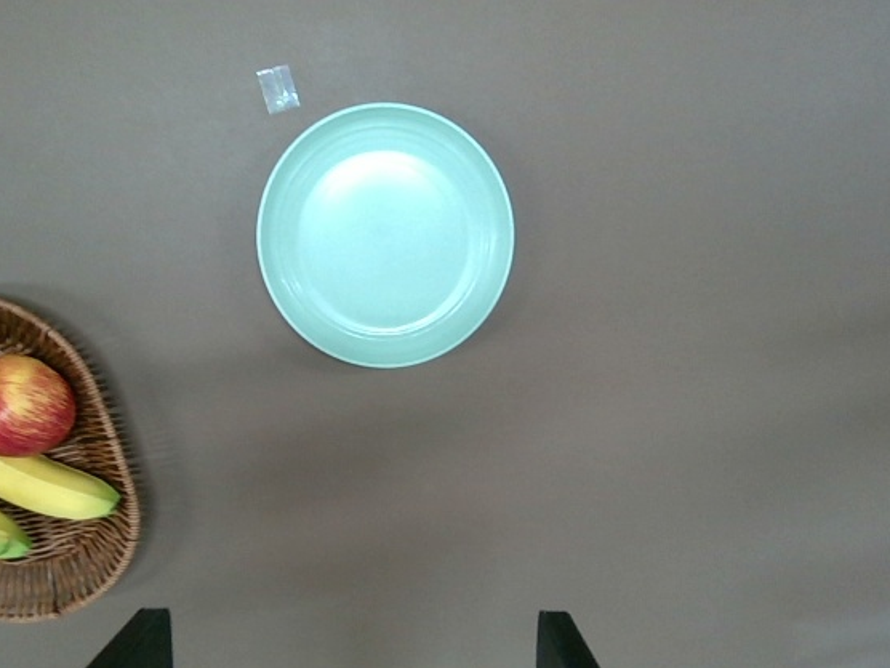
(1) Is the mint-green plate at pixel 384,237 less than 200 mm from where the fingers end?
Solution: no
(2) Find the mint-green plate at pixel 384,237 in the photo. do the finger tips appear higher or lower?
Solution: lower
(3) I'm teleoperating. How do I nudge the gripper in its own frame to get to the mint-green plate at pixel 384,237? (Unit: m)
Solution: 0.001 m to the right, 0.154 m up and 0.345 m forward
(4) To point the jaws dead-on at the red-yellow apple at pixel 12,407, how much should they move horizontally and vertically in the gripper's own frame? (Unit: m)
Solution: 0.259 m to the left and 0.026 m up
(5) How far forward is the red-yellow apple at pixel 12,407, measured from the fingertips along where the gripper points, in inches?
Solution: 10.6 in
